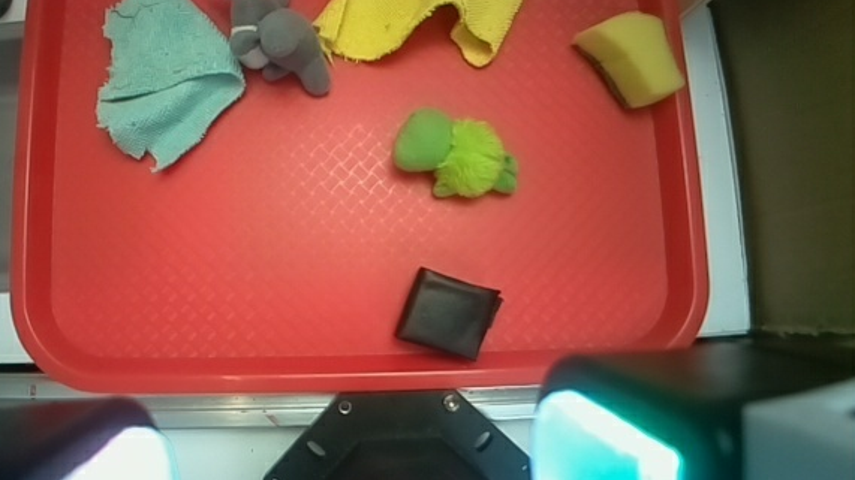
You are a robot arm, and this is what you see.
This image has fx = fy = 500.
What does the yellow sponge measure across, in centimeters?
approx. 4.2 cm
What width must the gripper clear to close on the small black box, in centimeters?
approx. 4.8 cm
what is distance of the grey plush bunny to the camera
(in centimeters)
approx. 26.3 cm
Measure the width of the blue cloth from the image. (in centimeters)
approx. 9.4 cm
Taking depth into account, what's the distance between the green plush toy at pixel [458, 157] and the red tray at pixel [357, 338], in centimeters?
approx. 11.7 cm
